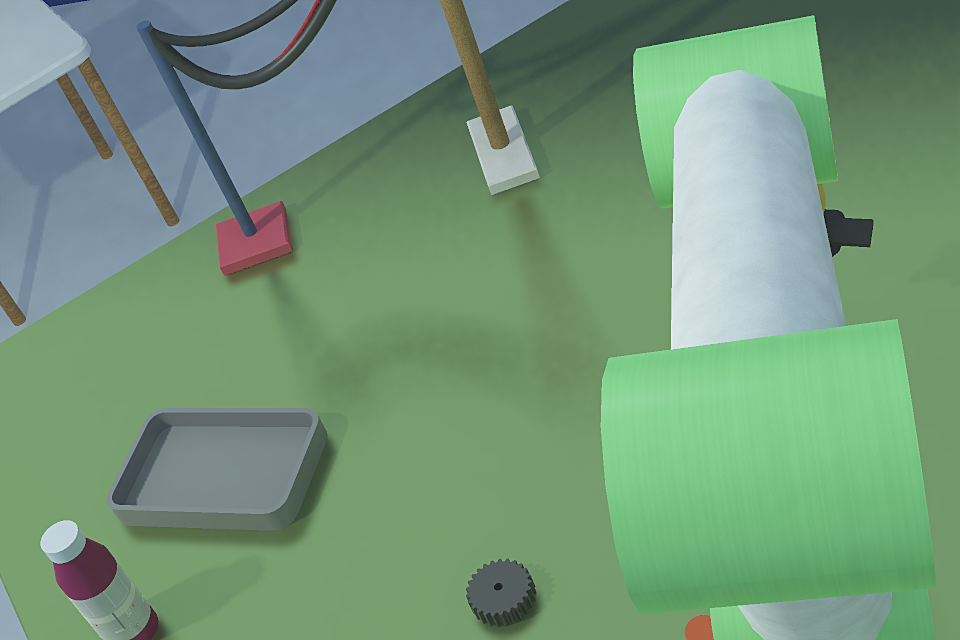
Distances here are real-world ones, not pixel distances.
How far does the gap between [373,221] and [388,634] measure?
1.626ft

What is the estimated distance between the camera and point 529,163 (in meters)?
1.43

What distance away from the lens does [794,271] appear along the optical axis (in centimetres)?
63.9

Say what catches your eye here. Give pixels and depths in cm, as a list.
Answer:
- bottle (98, 585): 110.1 cm
- gear (501, 592): 107.6 cm

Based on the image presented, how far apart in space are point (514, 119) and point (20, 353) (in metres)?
0.55

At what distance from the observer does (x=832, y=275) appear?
2.229 ft

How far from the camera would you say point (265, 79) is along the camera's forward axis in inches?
53.63

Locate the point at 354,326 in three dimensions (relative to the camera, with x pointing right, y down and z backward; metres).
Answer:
(-0.117, 0.006, -1.356)

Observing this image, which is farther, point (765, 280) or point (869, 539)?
point (765, 280)

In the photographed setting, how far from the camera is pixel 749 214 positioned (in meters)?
0.69

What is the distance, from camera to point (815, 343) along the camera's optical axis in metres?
0.55

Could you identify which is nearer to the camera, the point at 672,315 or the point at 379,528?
the point at 672,315

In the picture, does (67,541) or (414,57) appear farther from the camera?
(414,57)

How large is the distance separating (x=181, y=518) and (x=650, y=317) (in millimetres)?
432

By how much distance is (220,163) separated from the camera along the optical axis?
141.5 centimetres

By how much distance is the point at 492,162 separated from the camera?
1448 mm

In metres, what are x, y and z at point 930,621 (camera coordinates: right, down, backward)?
(0.229, 0.153, -0.742)

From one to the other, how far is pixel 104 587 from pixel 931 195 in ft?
2.49
